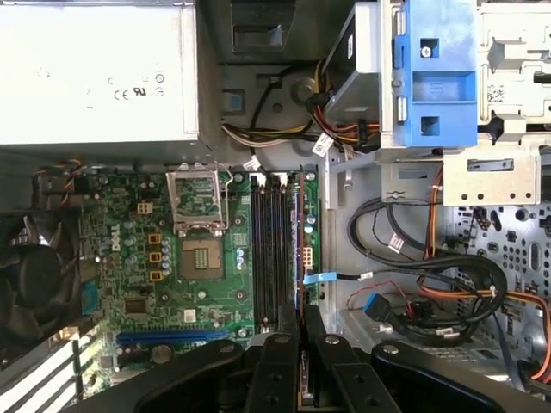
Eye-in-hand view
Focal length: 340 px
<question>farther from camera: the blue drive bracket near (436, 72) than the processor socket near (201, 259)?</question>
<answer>nope</answer>
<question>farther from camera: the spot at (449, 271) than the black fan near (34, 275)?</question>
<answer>yep</answer>
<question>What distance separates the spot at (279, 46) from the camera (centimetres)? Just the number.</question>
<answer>19.8</answer>
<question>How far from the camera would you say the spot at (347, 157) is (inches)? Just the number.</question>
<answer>12.2</answer>
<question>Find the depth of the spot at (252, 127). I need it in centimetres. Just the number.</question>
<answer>33.8</answer>
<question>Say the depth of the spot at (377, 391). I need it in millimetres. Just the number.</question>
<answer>79</answer>
